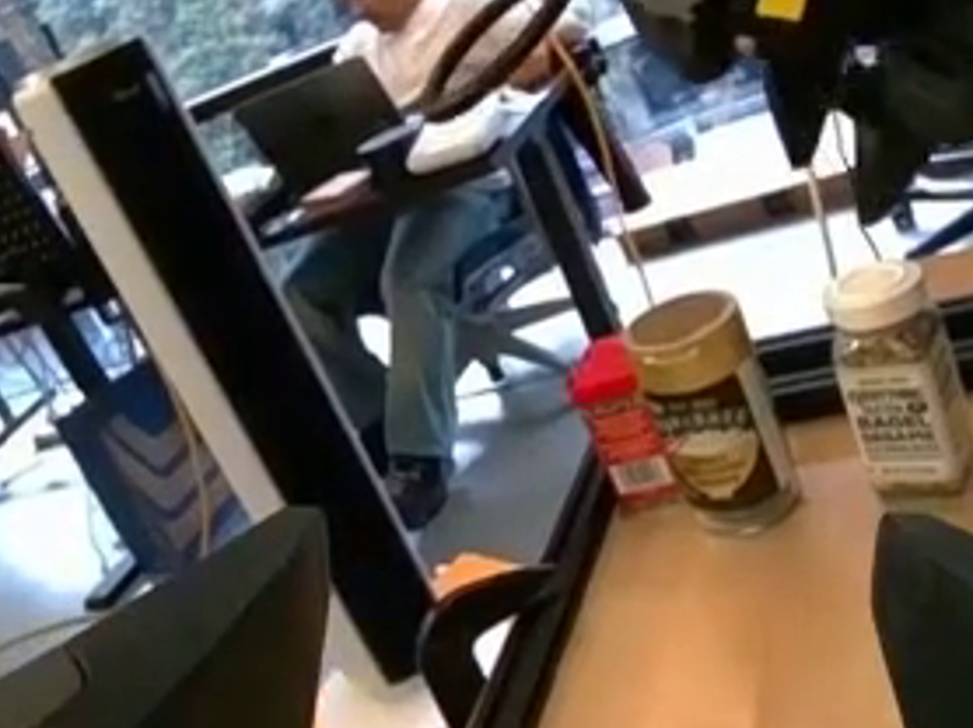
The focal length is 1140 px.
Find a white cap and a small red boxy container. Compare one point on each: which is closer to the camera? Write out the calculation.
White cap: at (880, 299), depth ≈ 49.8 cm
Small red boxy container: at (607, 386), depth ≈ 59.4 cm
Compare the depths: 49.8 < 59.4
Closer: white cap
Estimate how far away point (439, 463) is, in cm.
262.6
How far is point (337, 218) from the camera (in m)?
2.09
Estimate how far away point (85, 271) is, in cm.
222.0
